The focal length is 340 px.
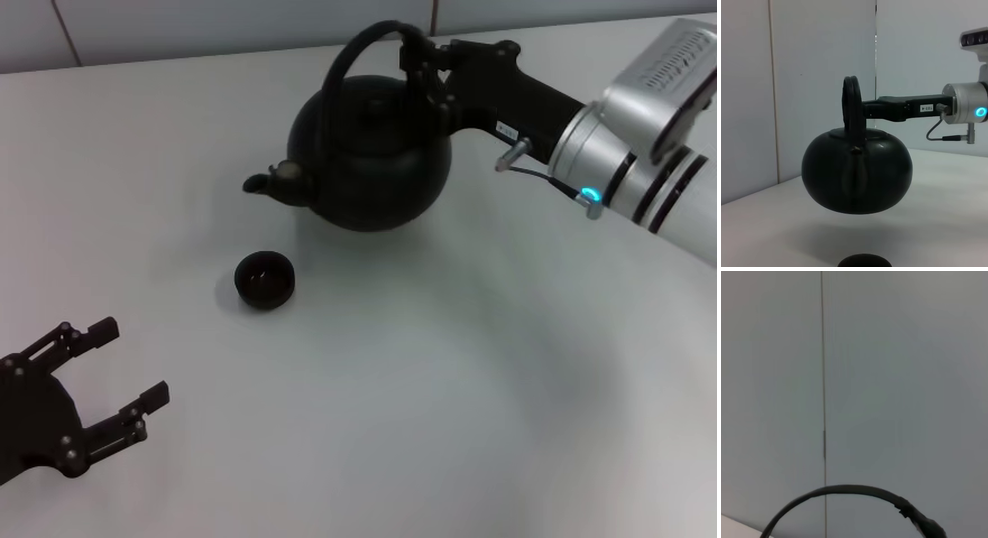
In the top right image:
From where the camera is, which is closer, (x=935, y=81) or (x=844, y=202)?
(x=844, y=202)

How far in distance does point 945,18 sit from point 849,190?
2.119 ft

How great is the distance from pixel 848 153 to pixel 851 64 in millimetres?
536

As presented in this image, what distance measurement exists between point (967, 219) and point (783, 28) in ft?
1.499

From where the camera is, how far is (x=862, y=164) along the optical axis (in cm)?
33.7

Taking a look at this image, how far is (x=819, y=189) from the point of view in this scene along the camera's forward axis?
13.88 inches

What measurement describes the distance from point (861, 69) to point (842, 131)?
541mm

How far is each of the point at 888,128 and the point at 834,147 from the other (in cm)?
63.1

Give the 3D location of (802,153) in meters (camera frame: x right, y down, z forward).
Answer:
(-0.109, 0.043, 0.717)

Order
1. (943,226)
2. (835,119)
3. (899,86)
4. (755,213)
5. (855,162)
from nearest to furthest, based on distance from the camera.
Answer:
(855,162) < (943,226) < (755,213) < (835,119) < (899,86)

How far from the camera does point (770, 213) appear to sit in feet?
1.696

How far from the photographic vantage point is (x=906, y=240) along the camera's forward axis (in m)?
0.425

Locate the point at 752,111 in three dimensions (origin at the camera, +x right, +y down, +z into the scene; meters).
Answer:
(-0.178, -0.039, 0.592)

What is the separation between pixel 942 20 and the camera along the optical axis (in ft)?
2.768

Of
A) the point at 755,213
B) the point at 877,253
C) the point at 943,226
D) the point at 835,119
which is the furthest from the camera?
the point at 835,119

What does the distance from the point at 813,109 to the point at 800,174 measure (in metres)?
0.142

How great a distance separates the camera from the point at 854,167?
337 millimetres

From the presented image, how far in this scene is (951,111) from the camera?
17.32 inches

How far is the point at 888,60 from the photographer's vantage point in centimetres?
93.1

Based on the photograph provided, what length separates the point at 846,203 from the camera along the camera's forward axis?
343 mm

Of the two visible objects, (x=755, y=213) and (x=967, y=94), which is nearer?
(x=967, y=94)

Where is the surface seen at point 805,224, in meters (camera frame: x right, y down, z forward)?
(-0.068, 0.128, 0.476)

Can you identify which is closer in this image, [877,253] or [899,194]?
[899,194]
